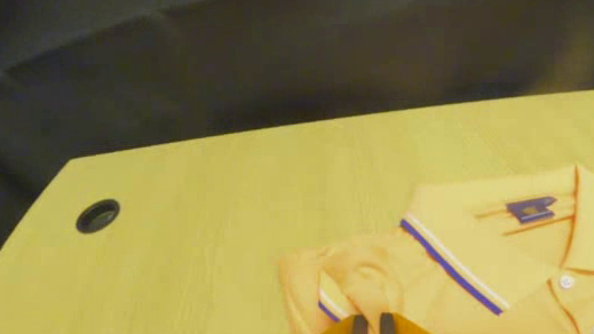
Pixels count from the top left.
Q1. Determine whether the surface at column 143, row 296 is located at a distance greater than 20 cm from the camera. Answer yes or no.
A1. Yes

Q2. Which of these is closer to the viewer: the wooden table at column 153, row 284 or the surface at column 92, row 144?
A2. The wooden table at column 153, row 284

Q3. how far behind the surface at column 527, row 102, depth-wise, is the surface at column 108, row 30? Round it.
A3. 8 cm

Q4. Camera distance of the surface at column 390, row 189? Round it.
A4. 30 cm

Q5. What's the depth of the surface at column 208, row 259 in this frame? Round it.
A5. 27 cm

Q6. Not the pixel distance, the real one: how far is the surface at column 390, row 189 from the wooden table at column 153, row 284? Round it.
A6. 21 cm

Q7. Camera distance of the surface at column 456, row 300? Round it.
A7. 19 cm

